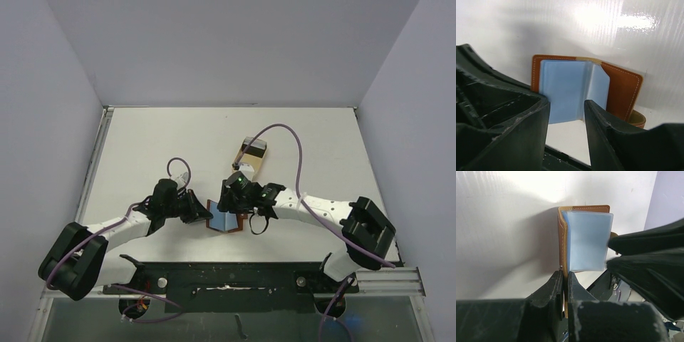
> What's the fingertip-to-target distance if the target is the pale blue sheets at column 567, row 89 (mm)? Format: JSON
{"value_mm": 37}
